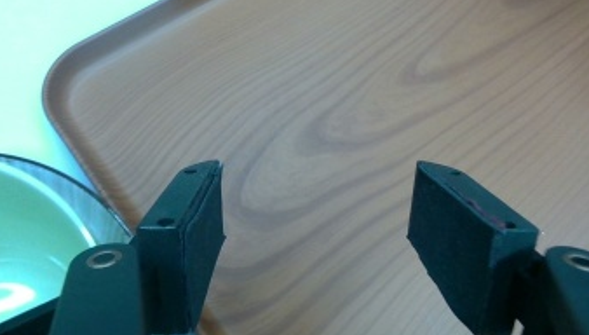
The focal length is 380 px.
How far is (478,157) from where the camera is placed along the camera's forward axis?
20.4 cm

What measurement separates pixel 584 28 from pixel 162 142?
272 millimetres

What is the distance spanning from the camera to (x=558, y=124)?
0.715ft

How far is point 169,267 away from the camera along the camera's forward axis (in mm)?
72

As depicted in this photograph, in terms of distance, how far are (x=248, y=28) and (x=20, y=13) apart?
0.434ft

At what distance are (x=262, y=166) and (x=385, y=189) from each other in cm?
6.3

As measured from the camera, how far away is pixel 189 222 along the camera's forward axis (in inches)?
2.95

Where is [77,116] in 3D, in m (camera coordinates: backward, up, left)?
(-0.190, 0.026, 0.112)

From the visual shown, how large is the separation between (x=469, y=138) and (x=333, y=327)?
0.405 ft

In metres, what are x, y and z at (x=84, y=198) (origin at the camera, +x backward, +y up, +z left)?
(-0.150, -0.012, 0.085)

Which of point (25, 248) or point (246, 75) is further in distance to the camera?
point (246, 75)

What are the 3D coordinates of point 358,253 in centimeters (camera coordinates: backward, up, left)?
(-17.7, -4.0, -2.9)

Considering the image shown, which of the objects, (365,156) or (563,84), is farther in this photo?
(563,84)

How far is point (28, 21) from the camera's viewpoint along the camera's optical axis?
211 millimetres

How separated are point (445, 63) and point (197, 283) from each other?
0.666ft

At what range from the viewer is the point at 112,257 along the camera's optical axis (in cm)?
6.8

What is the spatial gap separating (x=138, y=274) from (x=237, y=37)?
183 millimetres

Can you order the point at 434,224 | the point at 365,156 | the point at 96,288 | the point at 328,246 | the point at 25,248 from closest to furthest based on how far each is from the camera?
the point at 96,288 → the point at 434,224 → the point at 25,248 → the point at 328,246 → the point at 365,156

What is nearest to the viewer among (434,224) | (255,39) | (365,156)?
(434,224)

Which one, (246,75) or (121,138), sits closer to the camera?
(121,138)

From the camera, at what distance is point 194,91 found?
20.3 cm

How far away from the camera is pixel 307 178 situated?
18.9cm

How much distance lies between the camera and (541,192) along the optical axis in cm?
19.9
